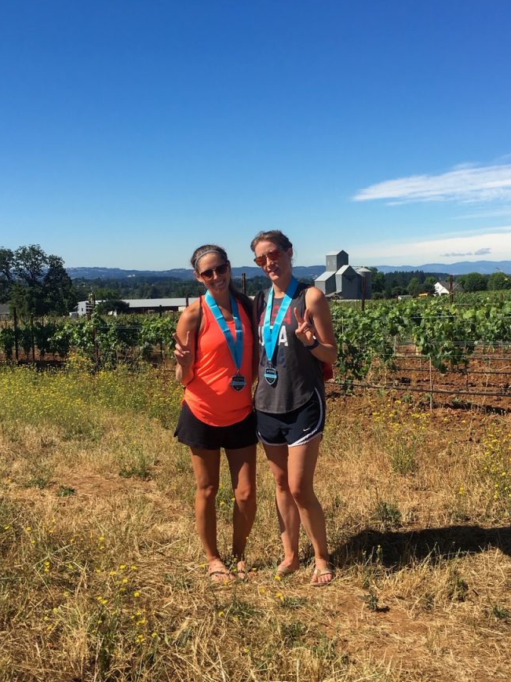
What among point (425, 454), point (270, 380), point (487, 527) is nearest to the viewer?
point (270, 380)

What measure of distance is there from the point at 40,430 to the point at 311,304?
4.75m

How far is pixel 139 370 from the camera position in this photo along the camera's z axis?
1187 cm

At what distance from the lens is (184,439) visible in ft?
10.6

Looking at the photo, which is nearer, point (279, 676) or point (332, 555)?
point (279, 676)

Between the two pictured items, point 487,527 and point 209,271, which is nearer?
point 209,271

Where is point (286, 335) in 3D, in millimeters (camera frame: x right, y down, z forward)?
(160, -27, 3036)

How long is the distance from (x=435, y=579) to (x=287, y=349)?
1.47m

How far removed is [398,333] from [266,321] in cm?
812

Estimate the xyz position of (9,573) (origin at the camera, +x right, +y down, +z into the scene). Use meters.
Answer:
(-1.32, 1.24, 3.18)

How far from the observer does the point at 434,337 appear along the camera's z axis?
977cm

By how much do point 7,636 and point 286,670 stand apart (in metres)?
1.25

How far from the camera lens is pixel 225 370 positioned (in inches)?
122

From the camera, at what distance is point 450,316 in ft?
31.9

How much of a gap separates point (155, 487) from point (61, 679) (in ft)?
8.25

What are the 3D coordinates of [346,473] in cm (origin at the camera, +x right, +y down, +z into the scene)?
(79, 116, 519)

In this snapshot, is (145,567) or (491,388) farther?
(491,388)

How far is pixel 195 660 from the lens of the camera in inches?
97.0

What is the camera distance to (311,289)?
10.2ft

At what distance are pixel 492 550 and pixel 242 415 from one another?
1761 mm

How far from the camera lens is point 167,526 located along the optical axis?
4.00m

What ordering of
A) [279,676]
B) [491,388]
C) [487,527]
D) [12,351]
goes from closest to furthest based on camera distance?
[279,676]
[487,527]
[491,388]
[12,351]

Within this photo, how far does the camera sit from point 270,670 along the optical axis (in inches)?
94.5
